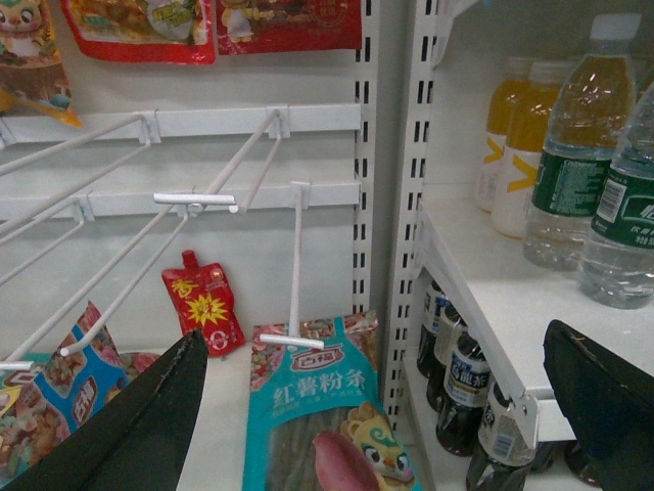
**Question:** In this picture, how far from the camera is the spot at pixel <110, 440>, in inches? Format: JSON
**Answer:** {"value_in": 2.6}

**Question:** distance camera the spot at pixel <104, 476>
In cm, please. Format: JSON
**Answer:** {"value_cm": 6.1}

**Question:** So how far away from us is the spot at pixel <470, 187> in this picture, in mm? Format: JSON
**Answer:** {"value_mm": 572}

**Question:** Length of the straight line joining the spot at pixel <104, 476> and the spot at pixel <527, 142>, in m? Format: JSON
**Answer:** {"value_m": 0.452}

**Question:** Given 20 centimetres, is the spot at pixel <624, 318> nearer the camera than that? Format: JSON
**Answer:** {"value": false}

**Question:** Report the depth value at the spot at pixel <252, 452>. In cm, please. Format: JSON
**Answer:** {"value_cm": 48.2}

